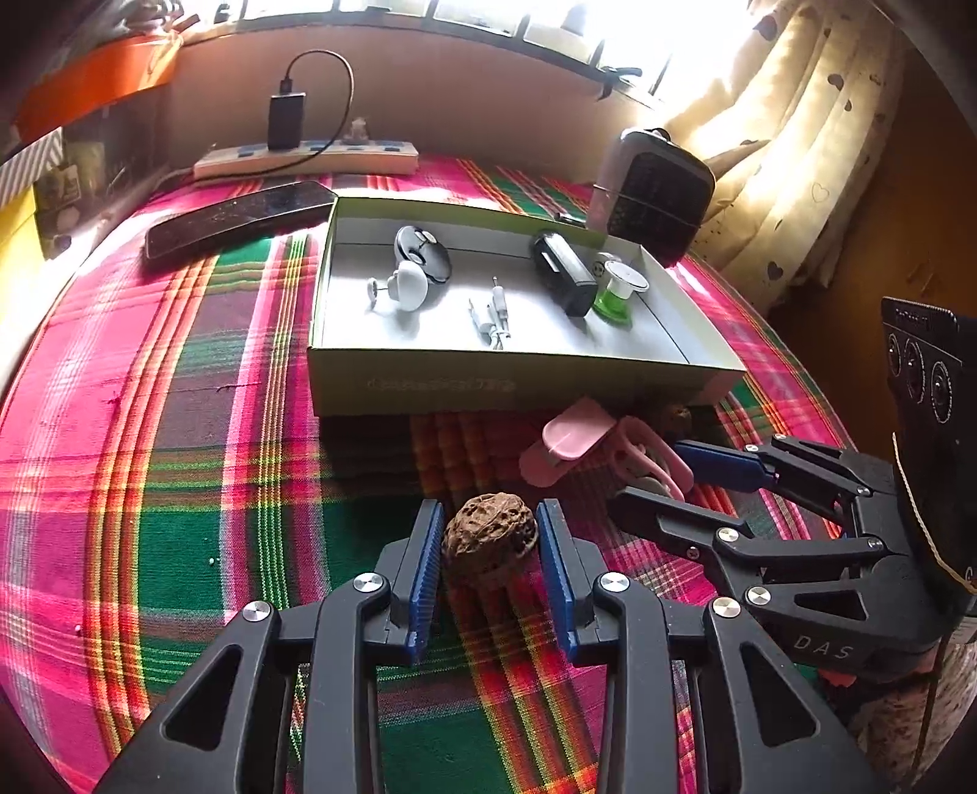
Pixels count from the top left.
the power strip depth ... 32 centimetres
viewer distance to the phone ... 23 centimetres
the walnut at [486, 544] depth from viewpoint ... 10 centimetres
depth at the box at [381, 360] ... 12 centimetres
